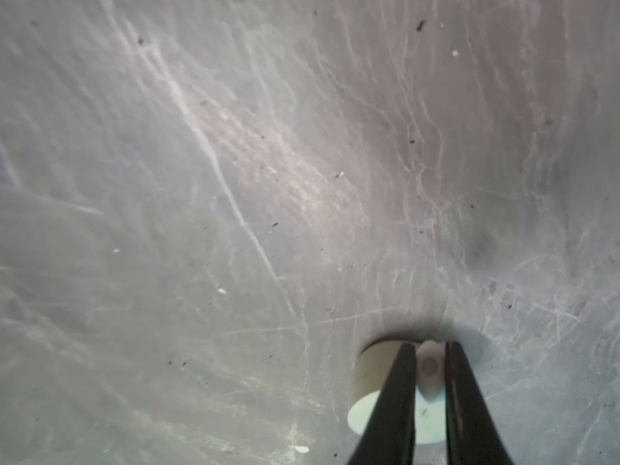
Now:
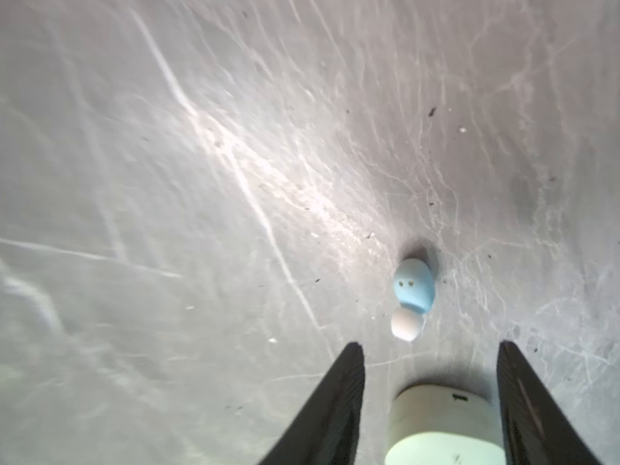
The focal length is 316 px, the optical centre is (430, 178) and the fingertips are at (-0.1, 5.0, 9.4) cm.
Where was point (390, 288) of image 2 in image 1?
[360, 237]
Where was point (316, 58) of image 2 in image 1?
out of view
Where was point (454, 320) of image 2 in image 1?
[428, 274]
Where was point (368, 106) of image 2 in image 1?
[342, 8]
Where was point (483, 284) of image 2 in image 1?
[462, 237]
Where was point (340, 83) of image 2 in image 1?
out of view
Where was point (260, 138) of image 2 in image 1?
[199, 39]
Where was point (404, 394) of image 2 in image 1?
[369, 350]
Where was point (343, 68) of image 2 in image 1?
out of view
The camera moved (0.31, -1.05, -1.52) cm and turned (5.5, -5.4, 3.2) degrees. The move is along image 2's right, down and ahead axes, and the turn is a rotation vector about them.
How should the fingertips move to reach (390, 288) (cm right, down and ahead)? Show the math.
In image 1: (360, 237)
Lens distortion: small, but non-square pixels can throw off triangulation
Depth ≈ 13.6 cm
Right of the camera ≈ -1.7 cm
Down from the camera ≈ 4.5 cm
Offset = (right, down, depth) - fingertips = (-1.7, 4.5, 13.6) - (-0.1, 5.0, 9.4) = (-1.6, -0.5, 4.2) cm
Is that point where the fingertips would close? no
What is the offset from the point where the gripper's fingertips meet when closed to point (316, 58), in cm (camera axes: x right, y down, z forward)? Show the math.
In image 1: out of view, so can't triangulate
Depth ≈ 9.9 cm
Right of the camera ≈ -3.6 cm
Down from the camera ≈ -3.5 cm
Offset = (right, down, depth) - fingertips = (-3.6, -3.5, 9.9) - (-0.1, 5.0, 9.4) = (-3.5, -8.5, 0.5) cm
Is that point where the fingertips would close? no
